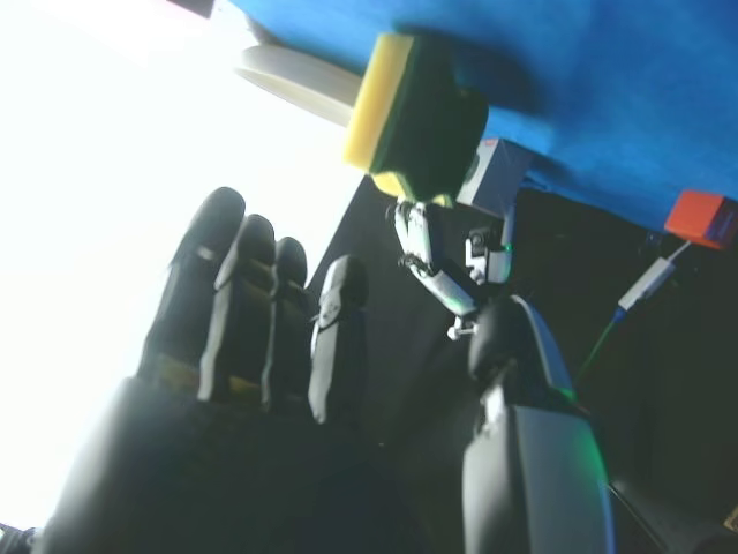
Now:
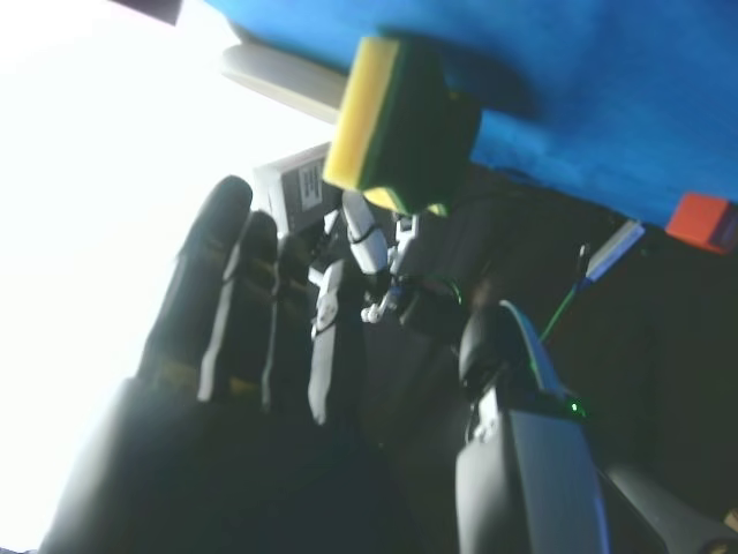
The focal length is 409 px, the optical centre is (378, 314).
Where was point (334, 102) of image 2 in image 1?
[350, 99]
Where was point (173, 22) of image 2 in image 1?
[206, 16]
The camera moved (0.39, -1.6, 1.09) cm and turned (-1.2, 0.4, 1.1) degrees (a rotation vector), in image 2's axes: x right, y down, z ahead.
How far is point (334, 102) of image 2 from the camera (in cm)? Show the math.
Same point in image 1: (350, 99)
Lens distortion: too large to triangulate
Estimated depth ≈ 27.1 cm
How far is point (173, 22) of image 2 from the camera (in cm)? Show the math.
Same point in image 1: (206, 16)
Lens distortion: too large to triangulate
Estimated depth ≈ 16.6 cm
